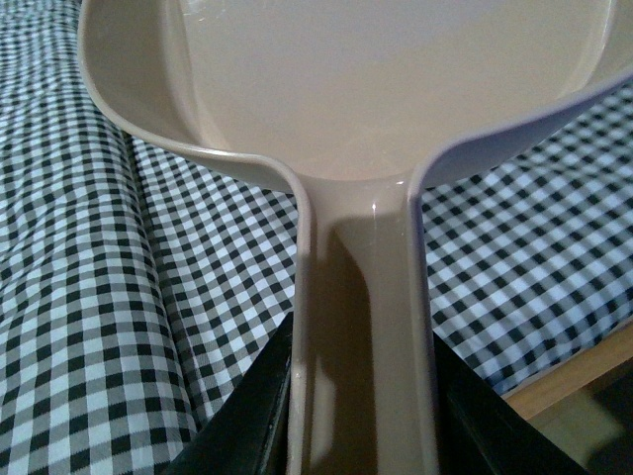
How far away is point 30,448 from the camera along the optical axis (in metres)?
0.22

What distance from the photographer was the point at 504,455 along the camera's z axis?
64mm

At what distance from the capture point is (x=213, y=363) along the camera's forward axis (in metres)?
0.33

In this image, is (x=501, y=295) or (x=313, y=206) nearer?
(x=313, y=206)

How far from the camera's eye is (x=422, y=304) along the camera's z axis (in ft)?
0.25

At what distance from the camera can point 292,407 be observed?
0.07 meters

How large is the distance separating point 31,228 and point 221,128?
0.30m

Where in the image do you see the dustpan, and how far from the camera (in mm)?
(360, 110), 173 mm

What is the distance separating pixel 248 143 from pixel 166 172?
36.9 centimetres

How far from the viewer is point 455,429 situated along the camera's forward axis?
0.233ft

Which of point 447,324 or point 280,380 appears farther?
point 447,324

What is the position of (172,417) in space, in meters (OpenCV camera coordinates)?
(-0.095, 0.115, 0.258)

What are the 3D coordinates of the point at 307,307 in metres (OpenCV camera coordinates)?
(-0.002, 0.013, 0.079)

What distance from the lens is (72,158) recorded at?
42.8 cm

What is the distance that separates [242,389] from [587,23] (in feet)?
0.63

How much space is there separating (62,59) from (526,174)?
0.66m

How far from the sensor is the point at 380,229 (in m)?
0.10

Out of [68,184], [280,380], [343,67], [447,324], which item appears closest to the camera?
[280,380]
